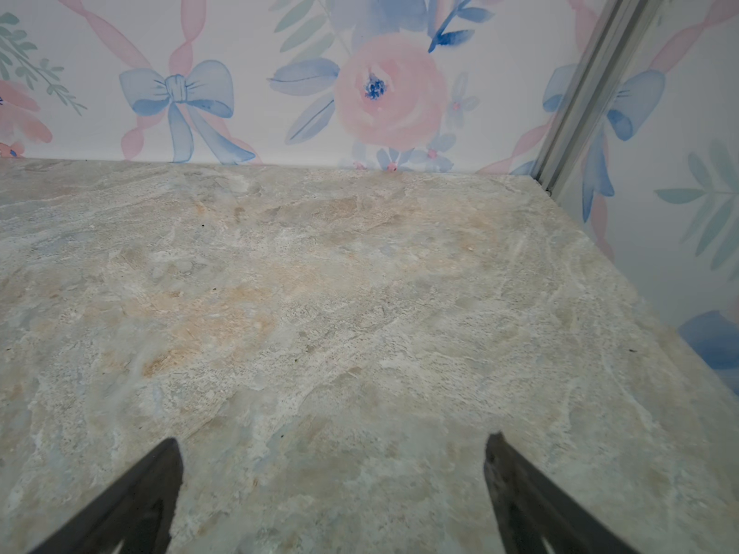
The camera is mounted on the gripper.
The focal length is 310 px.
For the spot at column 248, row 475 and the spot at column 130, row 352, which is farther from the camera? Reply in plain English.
That would be the spot at column 130, row 352.
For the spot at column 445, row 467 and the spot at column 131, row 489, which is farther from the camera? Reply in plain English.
That would be the spot at column 445, row 467.
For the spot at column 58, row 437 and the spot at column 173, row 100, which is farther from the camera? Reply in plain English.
That would be the spot at column 173, row 100.
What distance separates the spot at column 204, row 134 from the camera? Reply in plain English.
That's 16.4 inches.
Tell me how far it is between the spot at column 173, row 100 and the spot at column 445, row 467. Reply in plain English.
Approximately 19.2 inches.
